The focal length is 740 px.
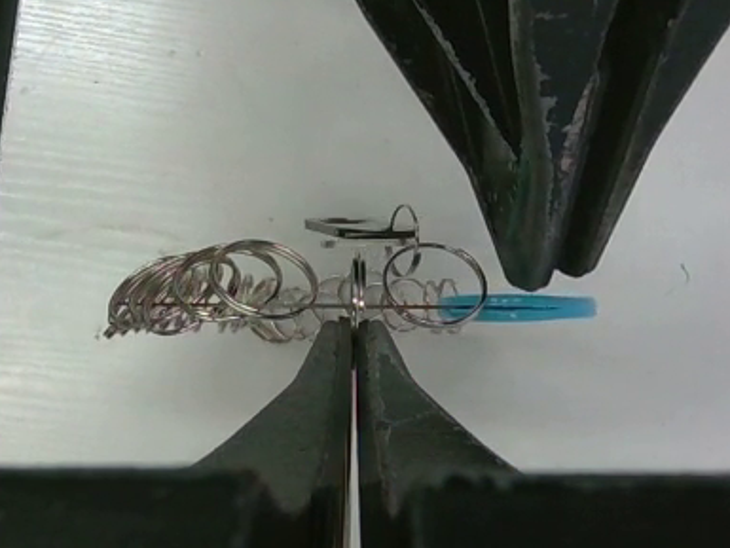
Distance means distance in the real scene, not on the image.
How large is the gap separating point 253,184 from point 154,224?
1.65 inches

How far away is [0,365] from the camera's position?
27.8 centimetres

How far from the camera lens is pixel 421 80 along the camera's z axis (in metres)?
0.15

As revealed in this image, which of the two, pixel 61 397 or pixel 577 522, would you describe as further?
pixel 61 397

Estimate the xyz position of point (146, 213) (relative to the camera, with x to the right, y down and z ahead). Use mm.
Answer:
(-85, -24, 289)

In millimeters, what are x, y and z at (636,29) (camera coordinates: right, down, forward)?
(43, -39, 115)

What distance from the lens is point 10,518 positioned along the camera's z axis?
33mm

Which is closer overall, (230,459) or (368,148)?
(230,459)

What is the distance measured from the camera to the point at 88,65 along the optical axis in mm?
281

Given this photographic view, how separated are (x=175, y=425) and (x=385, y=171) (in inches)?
5.28

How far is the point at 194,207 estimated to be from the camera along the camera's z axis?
0.962ft

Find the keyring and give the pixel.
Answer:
[236,291]

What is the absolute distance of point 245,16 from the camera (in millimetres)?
296

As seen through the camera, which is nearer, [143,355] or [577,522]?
[577,522]

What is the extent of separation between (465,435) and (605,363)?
27.2 centimetres

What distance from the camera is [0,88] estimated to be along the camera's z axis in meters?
0.27

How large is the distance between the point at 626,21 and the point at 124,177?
218 mm

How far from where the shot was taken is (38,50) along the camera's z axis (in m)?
0.28
